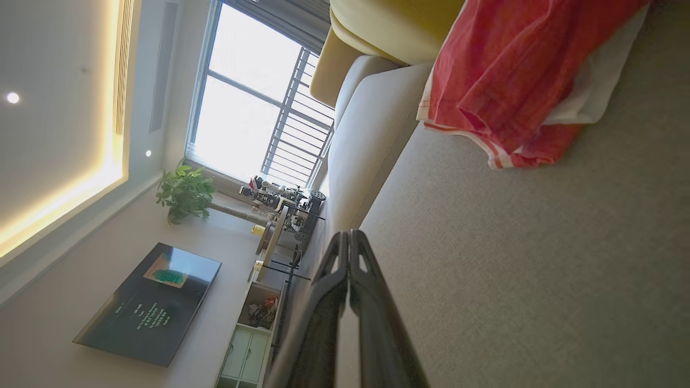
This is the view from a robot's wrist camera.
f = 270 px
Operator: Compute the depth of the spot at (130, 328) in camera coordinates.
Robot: 2147 millimeters.
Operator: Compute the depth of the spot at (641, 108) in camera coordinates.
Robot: 130 millimeters.
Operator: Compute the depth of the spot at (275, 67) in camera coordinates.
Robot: 3518 millimeters.
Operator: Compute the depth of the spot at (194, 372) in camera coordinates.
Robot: 2164 millimeters.
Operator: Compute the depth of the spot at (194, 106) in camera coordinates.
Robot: 3652 millimeters.
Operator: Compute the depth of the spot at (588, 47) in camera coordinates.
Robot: 139 millimeters.
